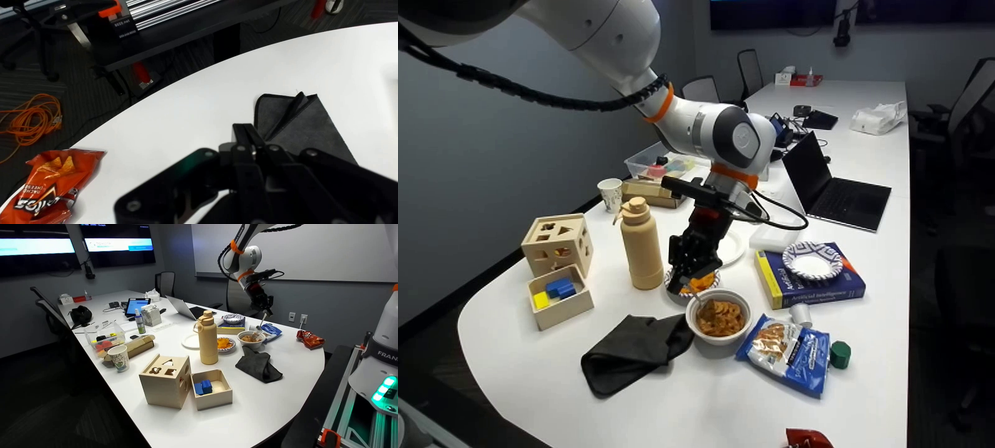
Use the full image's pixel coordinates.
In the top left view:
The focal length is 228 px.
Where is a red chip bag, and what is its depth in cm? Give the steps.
Pixel: (53, 183)
Endpoints: (29, 175), (75, 200)
Size in pixels = √((75 - 29)² + (200 - 175)²) = 52 px
Real size ≈ 8.3 cm
Depth = focal length · real size / size in pixels = 228 · 8.3 / 52 = 36.4 cm
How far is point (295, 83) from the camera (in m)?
0.44
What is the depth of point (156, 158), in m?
0.39
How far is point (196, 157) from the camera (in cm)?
11.7
